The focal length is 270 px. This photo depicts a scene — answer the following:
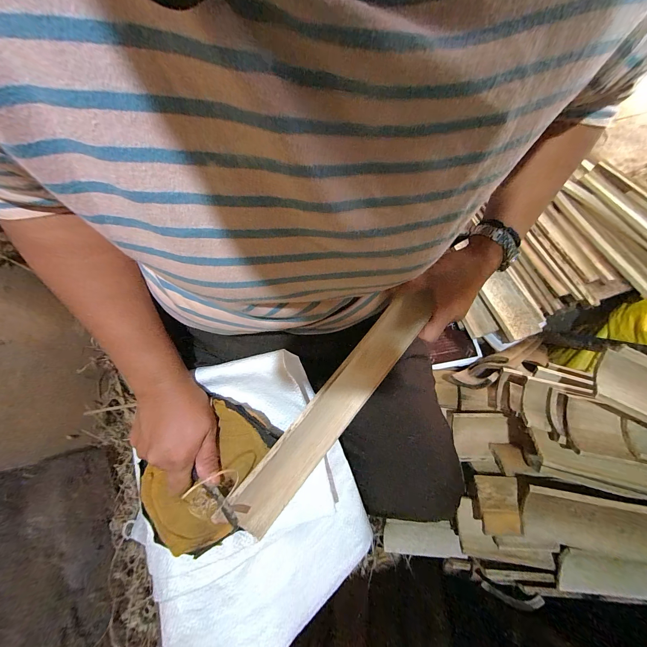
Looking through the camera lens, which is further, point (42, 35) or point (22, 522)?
point (22, 522)

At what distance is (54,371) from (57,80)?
81.8 centimetres

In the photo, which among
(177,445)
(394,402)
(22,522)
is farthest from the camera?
(22,522)

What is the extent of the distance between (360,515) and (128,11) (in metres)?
0.48

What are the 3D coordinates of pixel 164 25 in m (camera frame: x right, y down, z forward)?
(-0.059, -0.110, 0.101)

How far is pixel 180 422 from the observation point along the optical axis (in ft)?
0.94

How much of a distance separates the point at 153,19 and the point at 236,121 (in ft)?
0.13

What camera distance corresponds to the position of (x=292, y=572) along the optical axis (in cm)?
31.7

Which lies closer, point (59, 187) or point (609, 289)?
point (59, 187)

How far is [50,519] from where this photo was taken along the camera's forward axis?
467 mm

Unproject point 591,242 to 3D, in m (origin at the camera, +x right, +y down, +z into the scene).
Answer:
(0.664, -0.199, 0.676)

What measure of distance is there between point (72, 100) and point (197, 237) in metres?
0.07

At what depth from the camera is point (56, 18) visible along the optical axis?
0.318 ft

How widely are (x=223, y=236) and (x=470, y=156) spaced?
16.2 cm

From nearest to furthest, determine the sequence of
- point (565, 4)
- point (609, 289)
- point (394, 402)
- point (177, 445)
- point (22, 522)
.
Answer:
point (565, 4) → point (177, 445) → point (394, 402) → point (22, 522) → point (609, 289)

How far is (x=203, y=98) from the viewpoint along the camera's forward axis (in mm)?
118

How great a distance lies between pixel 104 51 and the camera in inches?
4.12

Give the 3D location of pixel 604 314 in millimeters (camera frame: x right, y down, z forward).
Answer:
(749, -25, 728)

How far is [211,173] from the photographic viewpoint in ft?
0.46

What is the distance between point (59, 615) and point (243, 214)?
66.5 cm

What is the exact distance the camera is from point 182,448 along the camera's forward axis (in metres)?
0.28

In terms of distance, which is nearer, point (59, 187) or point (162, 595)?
point (59, 187)

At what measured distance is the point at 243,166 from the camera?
140 millimetres
